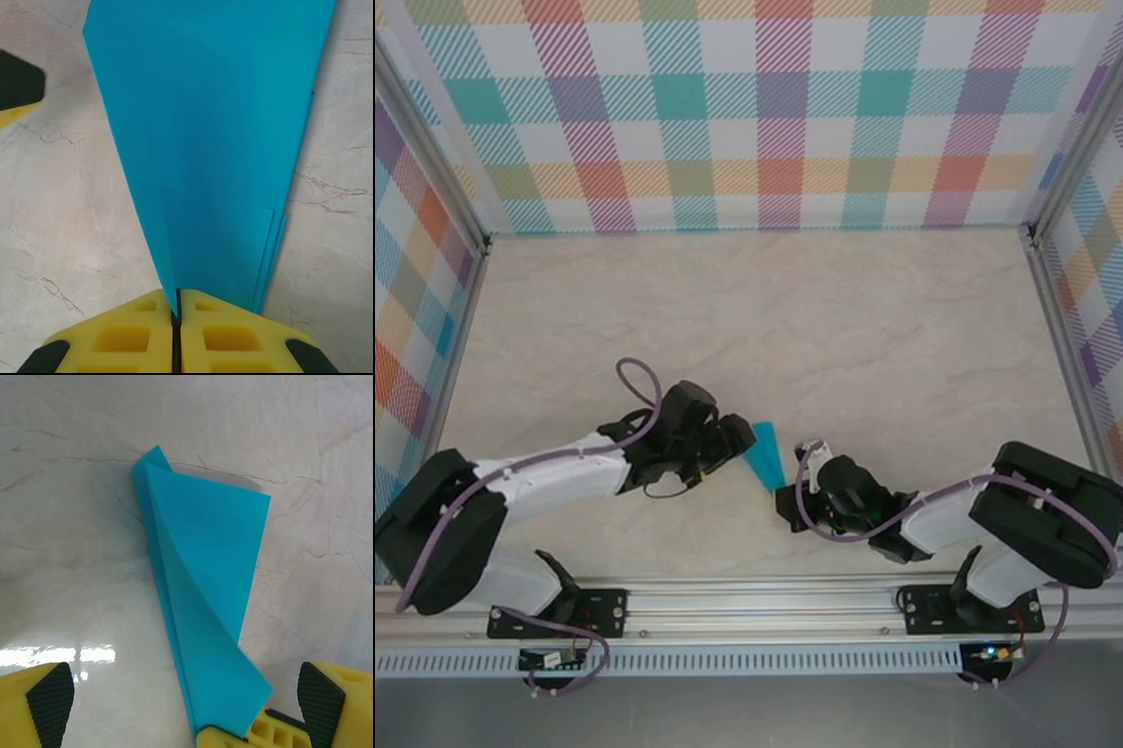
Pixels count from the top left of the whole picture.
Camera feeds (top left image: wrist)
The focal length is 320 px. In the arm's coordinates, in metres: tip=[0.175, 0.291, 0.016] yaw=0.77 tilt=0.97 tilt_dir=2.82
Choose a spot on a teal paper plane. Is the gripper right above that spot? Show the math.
Teal paper plane: pixel (209, 136)
Going straight down, the gripper lands at: (193, 305)
Error right in the image ~ 0.010 m
Error up in the image ~ 0.055 m
Image right, in the arm's axes = (cos(yaw), sin(yaw)) = (cos(0.77), sin(0.77)) = (0.718, 0.696)
Image up, in the arm's axes = (-sin(yaw), cos(yaw)) = (-0.696, 0.718)
Move = error right * image right + error up * image up = 0.010 * (0.718, 0.696) + 0.055 * (-0.696, 0.718) = (-0.031, 0.046) m
Target = tip + move = (0.175, 0.291) + (-0.031, 0.046) = (0.144, 0.337) m
Distance to move = sqrt((-0.031)**2 + 0.046**2) = 0.055 m
Lined up (within 0.02 m)? 0.055 >= 0.02, so no
